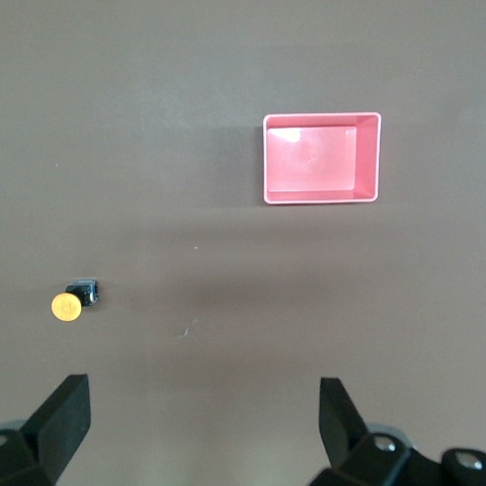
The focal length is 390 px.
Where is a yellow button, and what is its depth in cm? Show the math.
Location: (66, 304)
Edge pixels: (52, 307), (81, 307)
Span in pixels = 81 - 52 = 29 px
Real span ≈ 3.9 cm
Distance = focal length · real span / span in pixels = 390 · 3.9 / 29 = 52.4 cm
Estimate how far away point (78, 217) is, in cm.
57.1
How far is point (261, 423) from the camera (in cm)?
63.8
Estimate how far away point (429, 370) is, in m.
0.62
